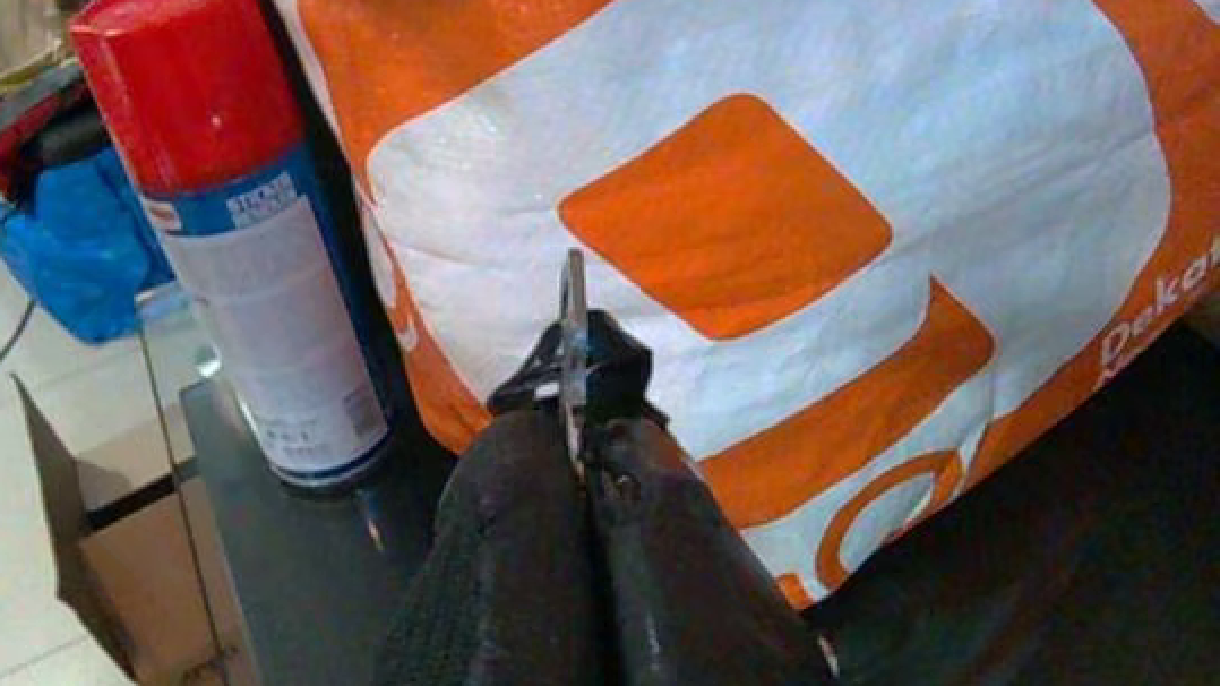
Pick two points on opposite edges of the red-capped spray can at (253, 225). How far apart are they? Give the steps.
Real span ≈ 5.9 cm
Edge pixels: (170, 262), (322, 196)
Span in the image = √((322 - 170)² + (262 - 196)²) = 166 px
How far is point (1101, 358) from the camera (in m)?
0.29
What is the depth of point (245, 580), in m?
0.38
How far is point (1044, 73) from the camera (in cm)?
22.6
